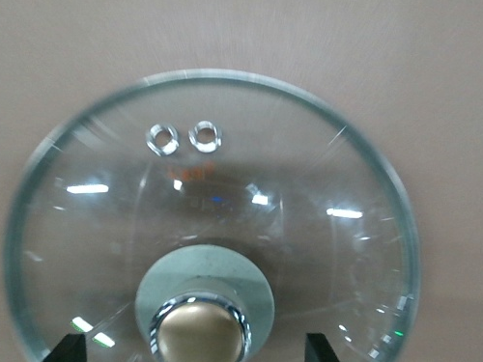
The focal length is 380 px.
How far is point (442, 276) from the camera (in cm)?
21.0
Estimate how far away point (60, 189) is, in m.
0.204
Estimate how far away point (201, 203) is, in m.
0.203
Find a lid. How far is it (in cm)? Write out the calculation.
Location: (210, 204)
Opposite edges: (5, 249), (417, 249)
Apparent span = 417 - 5 = 412 px
Real span ~ 23.1 cm
Depth = focal length * real span / apparent span = 380 * 23.1 / 412 = 21.3 cm
